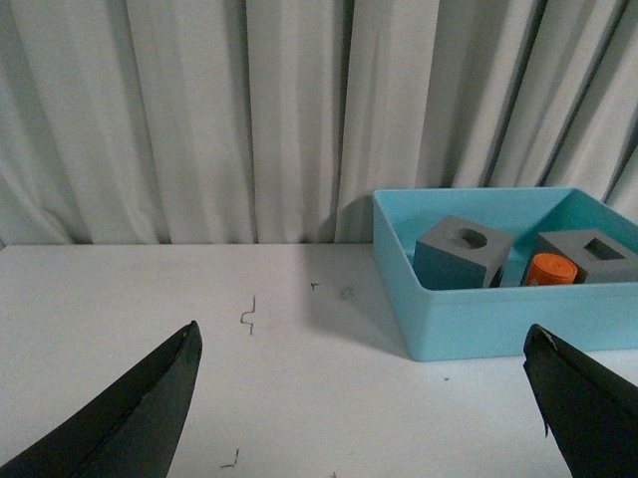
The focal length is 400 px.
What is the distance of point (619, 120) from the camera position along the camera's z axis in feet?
1.74

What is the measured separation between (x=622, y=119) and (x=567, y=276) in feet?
0.88

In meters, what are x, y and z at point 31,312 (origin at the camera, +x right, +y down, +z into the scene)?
(-0.360, 0.084, 0.493)

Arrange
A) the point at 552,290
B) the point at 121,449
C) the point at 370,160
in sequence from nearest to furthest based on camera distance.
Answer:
the point at 121,449, the point at 552,290, the point at 370,160

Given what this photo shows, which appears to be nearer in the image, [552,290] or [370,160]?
[552,290]

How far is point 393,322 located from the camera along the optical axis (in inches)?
19.05

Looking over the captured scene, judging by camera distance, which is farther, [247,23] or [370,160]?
[370,160]

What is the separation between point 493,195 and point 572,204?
12.1cm

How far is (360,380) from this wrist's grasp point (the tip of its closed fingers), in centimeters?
33.1

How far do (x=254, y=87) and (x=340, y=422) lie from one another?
388 mm

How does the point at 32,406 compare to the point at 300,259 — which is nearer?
the point at 32,406

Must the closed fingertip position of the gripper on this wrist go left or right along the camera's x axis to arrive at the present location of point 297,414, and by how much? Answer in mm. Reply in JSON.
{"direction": "left", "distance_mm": 29}

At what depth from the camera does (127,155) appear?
53.8 cm

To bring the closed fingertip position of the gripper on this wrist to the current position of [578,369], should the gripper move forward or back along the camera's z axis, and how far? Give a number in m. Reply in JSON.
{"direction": "back", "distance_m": 0.021}

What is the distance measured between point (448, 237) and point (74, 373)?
1.452ft

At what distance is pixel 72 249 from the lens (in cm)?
61.2

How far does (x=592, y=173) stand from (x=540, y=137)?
4.81 inches

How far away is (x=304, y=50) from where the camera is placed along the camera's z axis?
1.530 ft

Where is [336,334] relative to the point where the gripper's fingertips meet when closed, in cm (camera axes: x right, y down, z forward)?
(1.2, 8.2, 36.3)

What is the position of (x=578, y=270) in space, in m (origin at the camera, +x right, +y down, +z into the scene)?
(0.295, 0.029, 0.447)

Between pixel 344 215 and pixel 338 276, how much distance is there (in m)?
0.10

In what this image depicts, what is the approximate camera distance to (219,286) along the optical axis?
0.54 meters

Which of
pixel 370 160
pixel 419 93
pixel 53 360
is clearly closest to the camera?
pixel 53 360

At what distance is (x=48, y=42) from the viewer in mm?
449

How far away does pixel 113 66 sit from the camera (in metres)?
0.47

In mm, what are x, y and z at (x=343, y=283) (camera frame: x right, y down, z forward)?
(33, 52, 545)

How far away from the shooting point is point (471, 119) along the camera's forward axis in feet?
1.74
